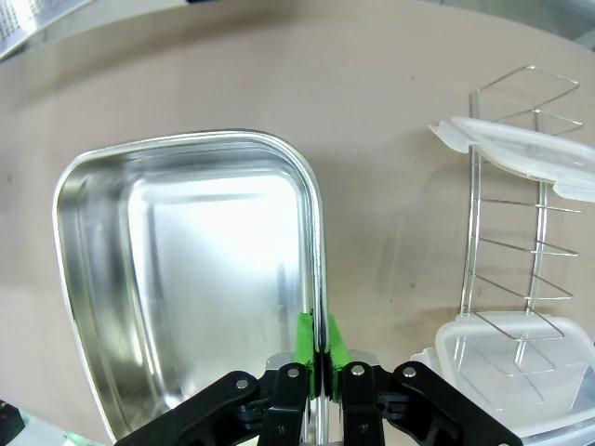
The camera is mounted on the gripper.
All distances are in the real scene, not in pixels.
1. How far do you reckon the point at 207,335 is from the point at 368,117?
26.2 centimetres.
2. Estimate the camera's range to the point at 465,63.
29.1 centimetres.
3. Where along the depth axis is the point at 353,334, counting from the camera?
33.1 centimetres.
4. How far away does the point at 368,117 sit from the point where this was shot?
30.6 centimetres.
5. What's the camera's distance to the point at 207,335?
31.0 centimetres.
6. What's the distance to the point at 350,344 from the camera position?
33.2 centimetres.
7. Camera distance of the point at 191,255?
28.8 centimetres.
8. how about the point at 158,60, is it farther than 40 centimetres from the camera
No.
